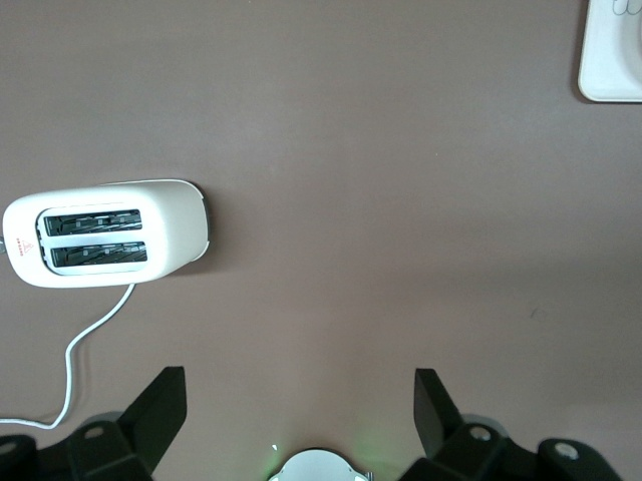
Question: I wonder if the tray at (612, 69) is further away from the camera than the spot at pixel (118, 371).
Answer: No

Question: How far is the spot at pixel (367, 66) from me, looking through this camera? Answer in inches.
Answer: Relative to the camera, the spot at pixel (367, 66) sits at a depth of 23.4 in.

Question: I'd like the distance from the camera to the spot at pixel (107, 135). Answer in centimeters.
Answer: From the lens, the spot at pixel (107, 135) is about 62.8 cm away.

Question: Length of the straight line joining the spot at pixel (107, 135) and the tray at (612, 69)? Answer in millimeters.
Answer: The vector from the spot at pixel (107, 135) to the tray at (612, 69) has a length of 790 mm.

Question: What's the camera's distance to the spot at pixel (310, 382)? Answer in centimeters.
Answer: The camera is separated from the spot at pixel (310, 382) by 69.3 cm.

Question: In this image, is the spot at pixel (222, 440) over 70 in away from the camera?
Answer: No

